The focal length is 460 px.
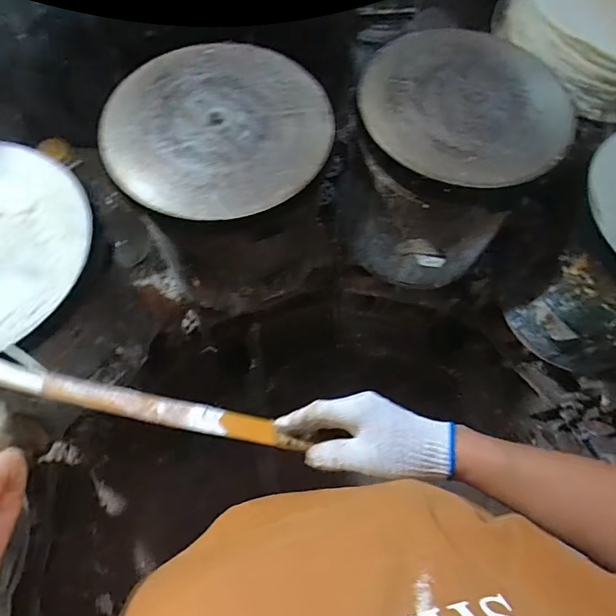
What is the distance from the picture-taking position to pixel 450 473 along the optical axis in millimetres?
389

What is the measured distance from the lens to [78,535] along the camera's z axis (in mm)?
1108

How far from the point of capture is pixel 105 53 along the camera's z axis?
0.929 metres

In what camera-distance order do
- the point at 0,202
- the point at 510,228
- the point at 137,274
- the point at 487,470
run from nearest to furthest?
1. the point at 487,470
2. the point at 0,202
3. the point at 510,228
4. the point at 137,274

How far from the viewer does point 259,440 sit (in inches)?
16.63

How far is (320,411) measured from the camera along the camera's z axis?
0.414 m

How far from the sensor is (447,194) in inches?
27.82

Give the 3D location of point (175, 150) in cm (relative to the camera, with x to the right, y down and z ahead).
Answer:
(-19.6, -23.2, 67.0)

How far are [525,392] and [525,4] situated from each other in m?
0.830

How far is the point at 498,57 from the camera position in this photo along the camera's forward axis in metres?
0.705

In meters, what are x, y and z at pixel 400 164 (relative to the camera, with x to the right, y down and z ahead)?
(0.142, -0.220, 0.700)

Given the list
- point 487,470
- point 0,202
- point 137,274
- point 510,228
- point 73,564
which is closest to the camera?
point 487,470

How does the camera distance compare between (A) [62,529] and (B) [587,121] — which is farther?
(A) [62,529]

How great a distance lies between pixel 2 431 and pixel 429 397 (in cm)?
107.0

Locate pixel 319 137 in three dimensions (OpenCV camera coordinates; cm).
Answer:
(1.7, -25.7, 68.5)

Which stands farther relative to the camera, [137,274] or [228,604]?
[137,274]

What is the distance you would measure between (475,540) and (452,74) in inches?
26.41

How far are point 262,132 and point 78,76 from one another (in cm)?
51.9

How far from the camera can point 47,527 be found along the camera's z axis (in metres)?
1.040

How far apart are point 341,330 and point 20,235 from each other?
798 millimetres

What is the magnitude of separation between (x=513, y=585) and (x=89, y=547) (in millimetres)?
1147

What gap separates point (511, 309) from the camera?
3.086 ft
